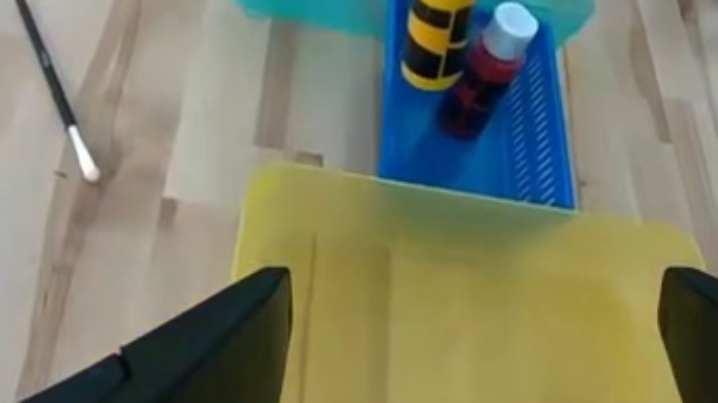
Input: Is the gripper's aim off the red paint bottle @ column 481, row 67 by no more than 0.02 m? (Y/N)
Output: N
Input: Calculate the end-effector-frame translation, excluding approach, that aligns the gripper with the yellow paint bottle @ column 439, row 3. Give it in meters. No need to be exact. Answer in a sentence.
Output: You'd go 0.00 m left and 0.02 m up.
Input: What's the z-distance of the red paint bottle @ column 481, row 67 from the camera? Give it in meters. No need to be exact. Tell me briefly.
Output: Around 0.40 m.
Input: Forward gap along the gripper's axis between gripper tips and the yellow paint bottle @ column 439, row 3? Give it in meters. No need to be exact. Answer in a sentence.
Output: That'd be 0.25 m.
